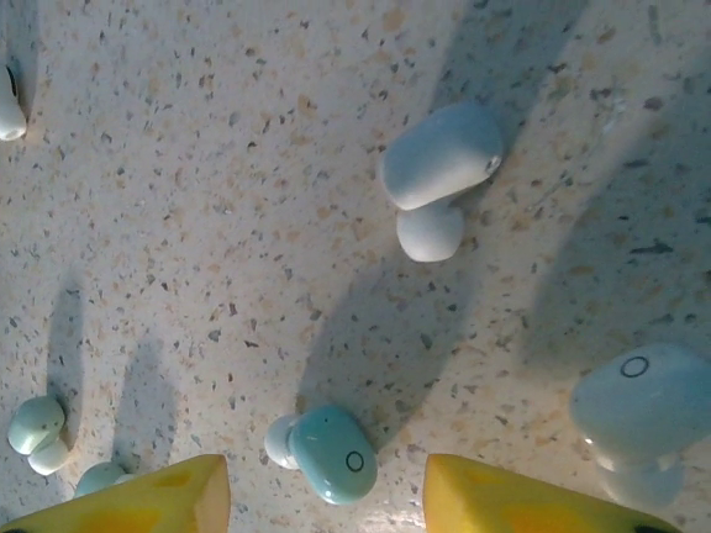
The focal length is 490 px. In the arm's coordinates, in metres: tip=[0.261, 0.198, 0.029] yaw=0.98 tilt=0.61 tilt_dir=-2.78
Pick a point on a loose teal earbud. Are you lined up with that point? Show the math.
Loose teal earbud: at (336, 454)
Where the gripper would land, going straight down: (350, 459)
Error right in the picture ≈ -0.003 m
Error up in the picture ≈ 0.001 m
Picture right, in the arm's axes = (cos(yaw), sin(yaw)) = (cos(0.98), sin(0.98)) = (0.557, 0.830)
Picture up, in the arm's axes = (-sin(yaw), cos(yaw)) = (-0.830, 0.557)
Move = error right · picture right + error up · picture up = -0.003 · (0.557, 0.830) + 0.001 · (-0.830, 0.557) = (-0.003, -0.002) m
Target = tip + move = (0.261, 0.198) + (-0.003, -0.002) = (0.258, 0.196) m
Distance to move = √((-0.003)² + (-0.002)²) = 0.004 m
Lined up (within 0.02 m)? 0.004 < 0.02, so yes
